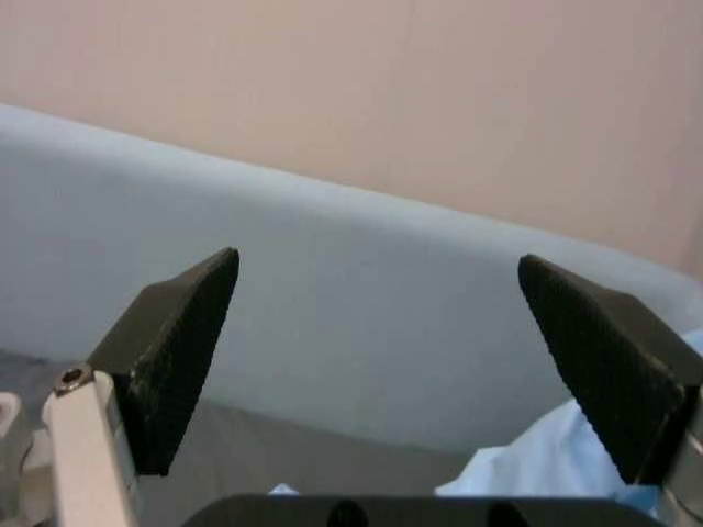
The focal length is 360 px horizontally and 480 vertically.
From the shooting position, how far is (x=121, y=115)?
24.30 inches

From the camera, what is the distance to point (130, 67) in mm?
613

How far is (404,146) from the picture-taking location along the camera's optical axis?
24.63 inches

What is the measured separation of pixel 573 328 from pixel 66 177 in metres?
0.656

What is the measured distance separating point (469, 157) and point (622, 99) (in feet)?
0.884

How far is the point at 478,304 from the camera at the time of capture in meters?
0.571

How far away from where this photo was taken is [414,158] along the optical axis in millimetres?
631

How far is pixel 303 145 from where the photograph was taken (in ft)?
2.054

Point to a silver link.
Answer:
(78, 450)

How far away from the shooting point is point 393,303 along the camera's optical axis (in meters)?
0.566

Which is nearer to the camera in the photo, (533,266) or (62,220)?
(533,266)

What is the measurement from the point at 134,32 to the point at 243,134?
0.727 feet

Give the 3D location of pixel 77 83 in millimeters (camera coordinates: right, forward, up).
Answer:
(-478, 619, 240)

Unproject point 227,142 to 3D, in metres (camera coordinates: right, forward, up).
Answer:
(-0.216, 0.632, 0.165)

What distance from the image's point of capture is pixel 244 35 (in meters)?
0.601

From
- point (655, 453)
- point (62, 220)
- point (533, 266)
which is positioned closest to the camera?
point (655, 453)

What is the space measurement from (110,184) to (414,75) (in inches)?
19.46

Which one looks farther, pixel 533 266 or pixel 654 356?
pixel 533 266
